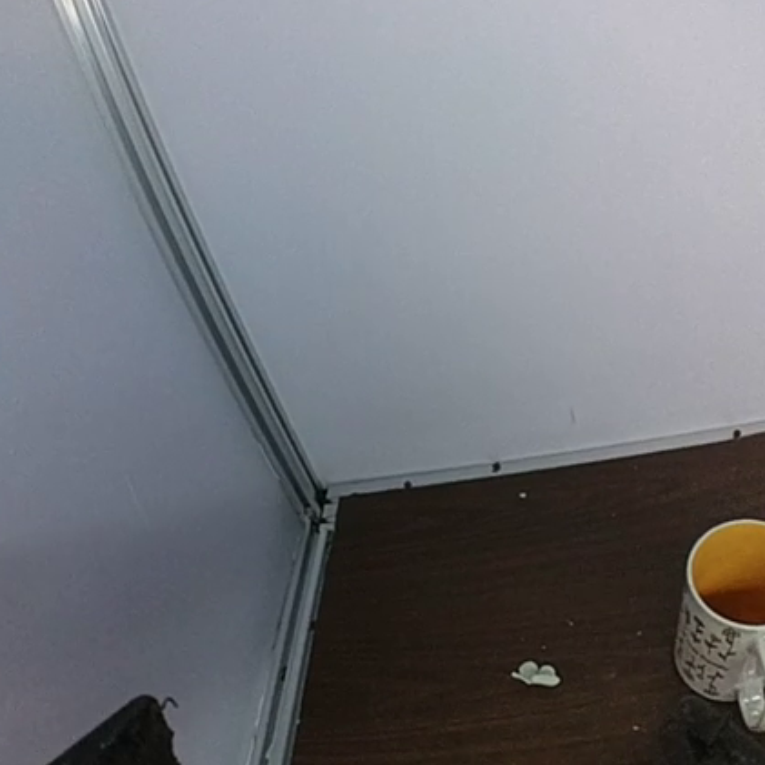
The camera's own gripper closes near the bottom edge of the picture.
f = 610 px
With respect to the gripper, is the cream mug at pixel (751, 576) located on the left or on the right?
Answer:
right
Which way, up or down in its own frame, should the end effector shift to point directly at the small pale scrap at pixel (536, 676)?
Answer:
down
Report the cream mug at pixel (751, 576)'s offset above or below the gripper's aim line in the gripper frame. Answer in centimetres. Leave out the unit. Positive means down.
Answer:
17.2
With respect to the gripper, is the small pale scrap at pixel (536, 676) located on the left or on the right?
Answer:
right
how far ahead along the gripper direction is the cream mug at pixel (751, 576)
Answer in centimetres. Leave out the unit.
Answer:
24.5
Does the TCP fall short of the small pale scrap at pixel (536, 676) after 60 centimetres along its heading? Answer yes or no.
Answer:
no
